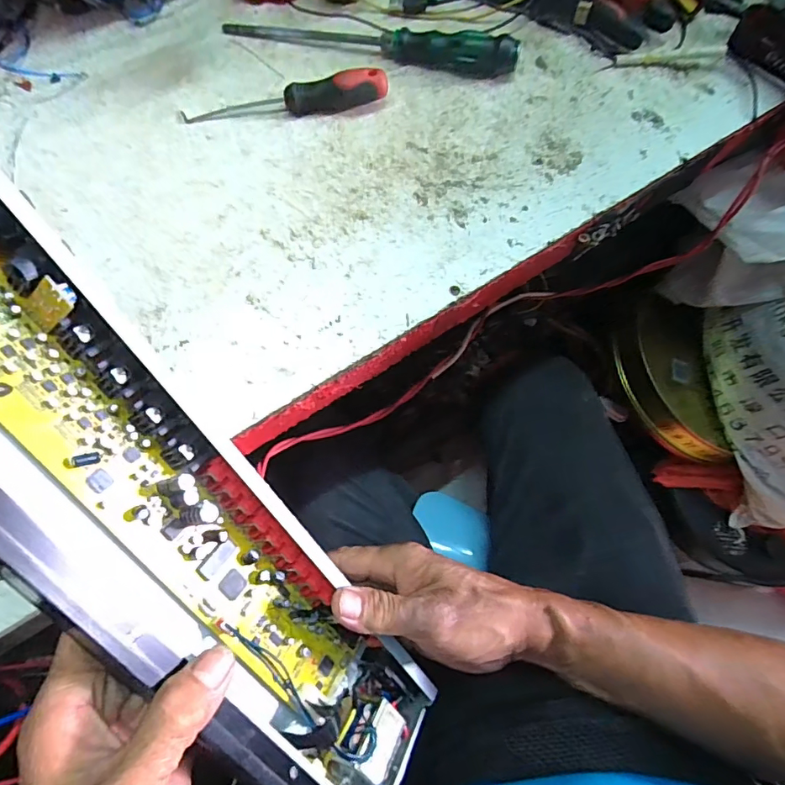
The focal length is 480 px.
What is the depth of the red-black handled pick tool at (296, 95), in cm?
36.5
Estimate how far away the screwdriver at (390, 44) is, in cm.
38.5
